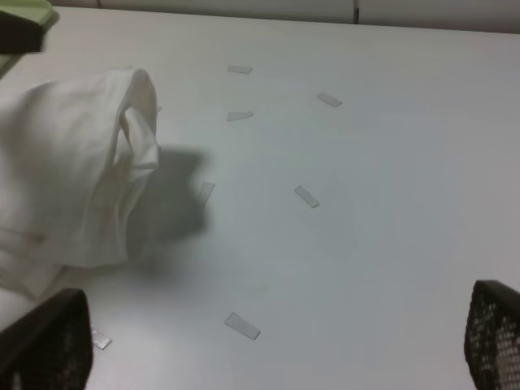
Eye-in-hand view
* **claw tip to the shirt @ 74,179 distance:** 287 millimeters
